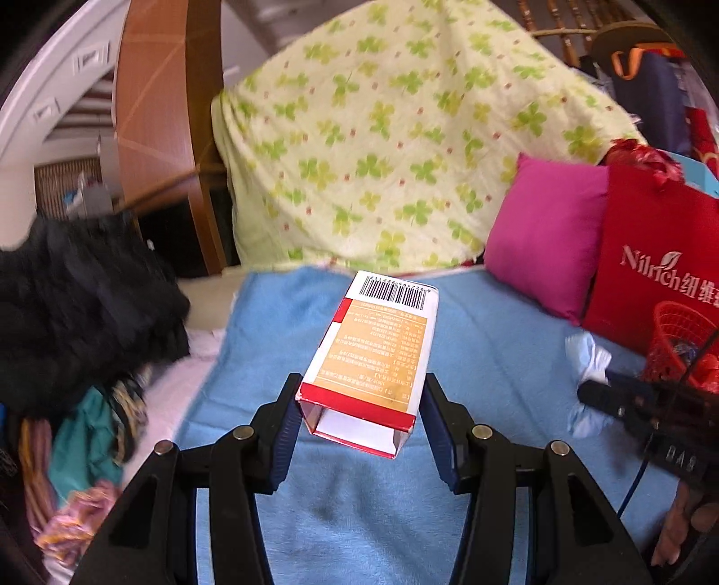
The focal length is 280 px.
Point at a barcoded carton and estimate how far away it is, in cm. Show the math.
Location: (378, 347)
Edges: (319, 344), (425, 377)
Size in the image = √((425 - 319)² + (377 - 344)²) = 111 px
True size ≈ 4.4 cm
Distance = focal length × true size / size in the image = 280 × 4.4 / 111 = 11.1 cm
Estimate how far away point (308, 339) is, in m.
0.545
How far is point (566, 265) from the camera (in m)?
0.427
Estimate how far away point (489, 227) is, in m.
0.846
